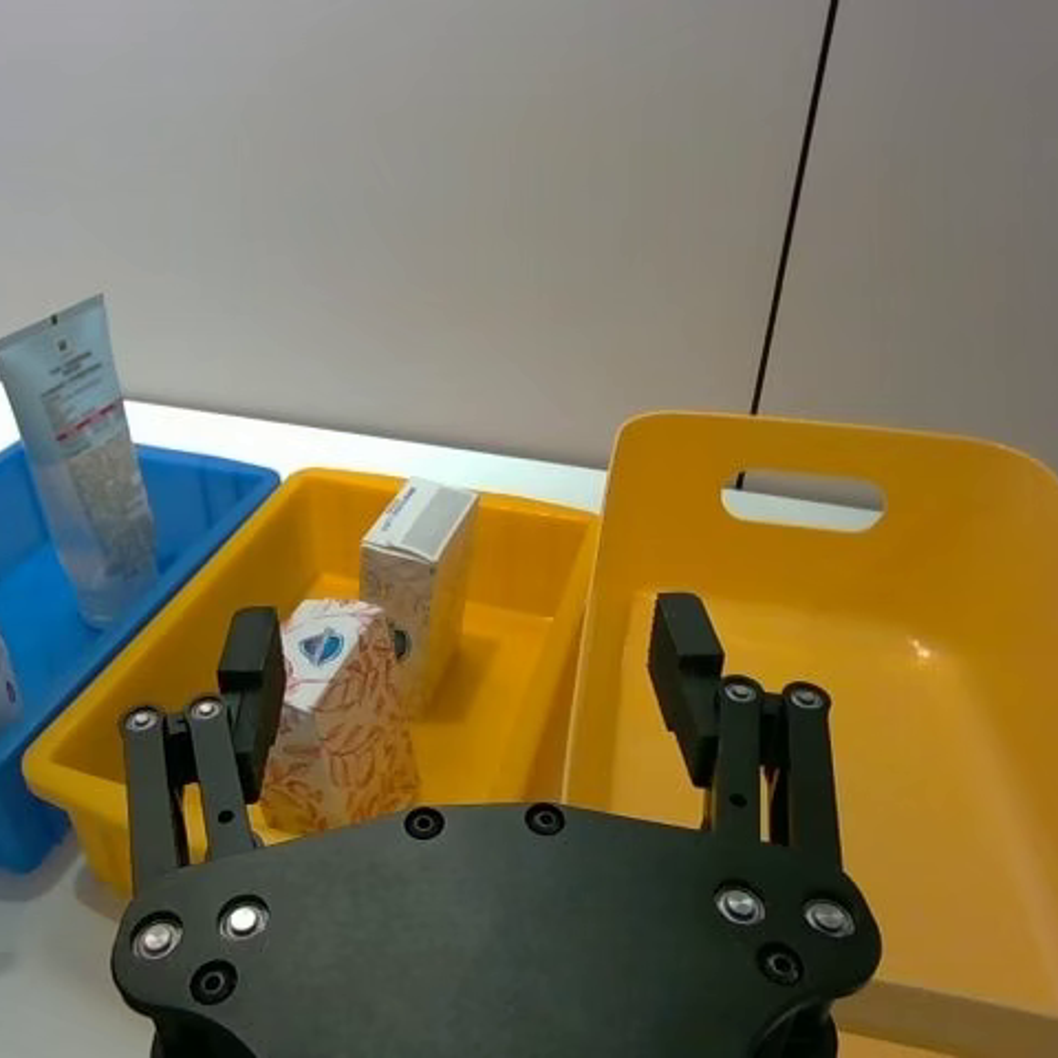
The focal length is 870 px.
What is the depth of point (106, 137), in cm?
59.1
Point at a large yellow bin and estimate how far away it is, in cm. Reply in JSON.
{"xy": [966, 627], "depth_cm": 39.9}
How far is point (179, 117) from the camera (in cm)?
56.6
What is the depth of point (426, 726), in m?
0.42
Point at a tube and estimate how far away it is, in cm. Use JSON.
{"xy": [56, 364], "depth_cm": 39.1}
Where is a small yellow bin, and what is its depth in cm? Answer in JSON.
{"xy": [325, 505], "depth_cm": 47.5}
